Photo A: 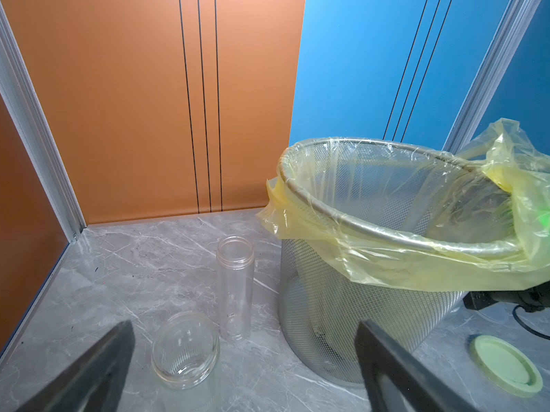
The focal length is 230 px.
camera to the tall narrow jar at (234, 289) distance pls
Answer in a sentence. The camera sees the tall narrow jar at (234, 289) at a depth of 32.8 cm.
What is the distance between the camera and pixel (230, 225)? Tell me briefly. Looking through the camera, pixel (230, 225) is about 63.4 cm away.
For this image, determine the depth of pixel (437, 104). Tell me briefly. The depth of pixel (437, 104) is 78.1 cm.
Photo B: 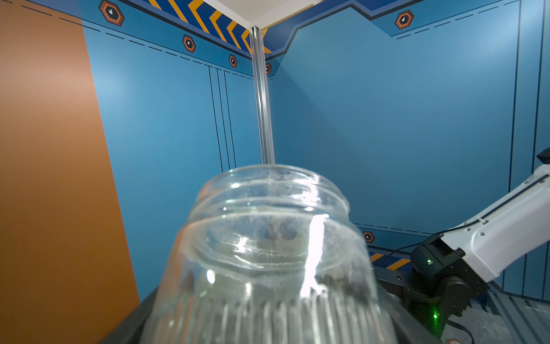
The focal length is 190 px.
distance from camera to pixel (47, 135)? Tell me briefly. Pixel (47, 135) appears at a camera distance of 34.2 cm.
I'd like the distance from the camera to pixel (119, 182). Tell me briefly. Looking through the camera, pixel (119, 182) is about 43.4 cm away.
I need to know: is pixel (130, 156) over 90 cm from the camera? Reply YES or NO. NO
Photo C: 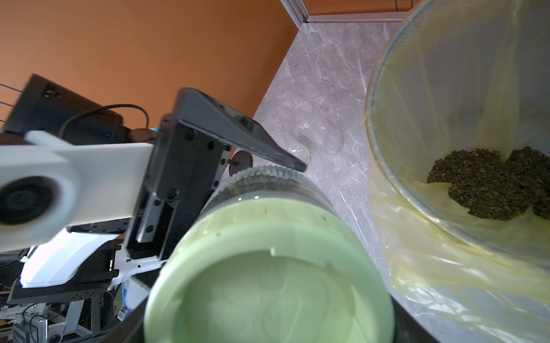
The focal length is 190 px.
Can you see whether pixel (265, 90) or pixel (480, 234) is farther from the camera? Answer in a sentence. As for pixel (265, 90) and pixel (480, 234), the farther away is pixel (265, 90).
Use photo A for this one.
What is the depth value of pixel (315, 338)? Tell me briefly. Along the camera's viewing axis, pixel (315, 338) is 40.6 cm out.
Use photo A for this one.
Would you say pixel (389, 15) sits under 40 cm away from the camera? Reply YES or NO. NO
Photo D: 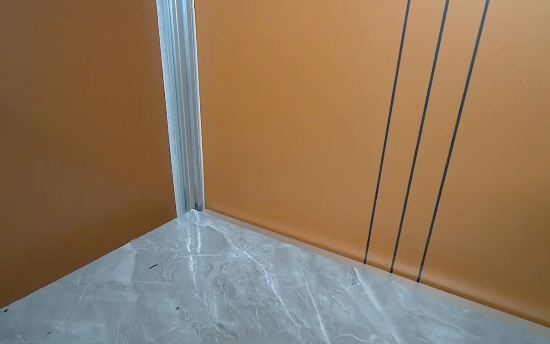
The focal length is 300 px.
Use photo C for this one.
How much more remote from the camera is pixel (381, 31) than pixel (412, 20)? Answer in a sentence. The distance from the camera to pixel (381, 31) exceeds that to pixel (412, 20) by 31.5 cm.
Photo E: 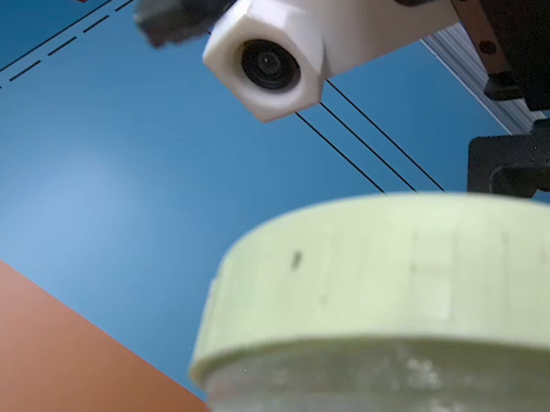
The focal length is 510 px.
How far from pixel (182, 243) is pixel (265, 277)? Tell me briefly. As the crow flies, pixel (265, 277) to pixel (182, 243) is 53.6 cm.
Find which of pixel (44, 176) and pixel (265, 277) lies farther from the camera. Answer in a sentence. Given pixel (44, 176) and pixel (265, 277), the farther one from the lens is pixel (44, 176).
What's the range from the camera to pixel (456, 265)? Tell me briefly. Pixel (456, 265) is at a depth of 5.0 cm.
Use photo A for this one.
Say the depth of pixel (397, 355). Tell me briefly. From the lens, pixel (397, 355) is about 7.8 cm away.
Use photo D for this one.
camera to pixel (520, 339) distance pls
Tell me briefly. The picture puts pixel (520, 339) at a depth of 30.4 cm.
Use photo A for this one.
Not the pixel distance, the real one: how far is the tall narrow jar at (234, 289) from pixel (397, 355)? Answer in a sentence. The vector from the tall narrow jar at (234, 289) to pixel (397, 355) has a length of 27.7 cm.
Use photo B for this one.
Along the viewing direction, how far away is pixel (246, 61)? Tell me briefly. Pixel (246, 61) sits 81.4 cm from the camera.
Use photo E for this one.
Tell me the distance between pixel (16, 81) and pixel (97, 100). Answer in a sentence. Pixel (97, 100) lies at a distance from pixel (16, 81) of about 6.6 cm.
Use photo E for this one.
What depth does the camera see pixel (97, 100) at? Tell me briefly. The camera sees pixel (97, 100) at a depth of 62.5 cm.
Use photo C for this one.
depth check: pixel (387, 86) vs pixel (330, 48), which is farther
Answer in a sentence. Out of pixel (387, 86) and pixel (330, 48), the one further from the camera is pixel (330, 48).
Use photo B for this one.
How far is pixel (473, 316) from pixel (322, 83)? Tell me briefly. As the crow flies, pixel (473, 316) to pixel (322, 83) is 79.2 cm.
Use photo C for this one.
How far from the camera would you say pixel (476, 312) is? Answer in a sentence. From where the picture was taken, pixel (476, 312) is about 11.9 cm away.
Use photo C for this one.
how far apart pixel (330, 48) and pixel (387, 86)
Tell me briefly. Pixel (330, 48) and pixel (387, 86) sit about 48.0 cm from each other.
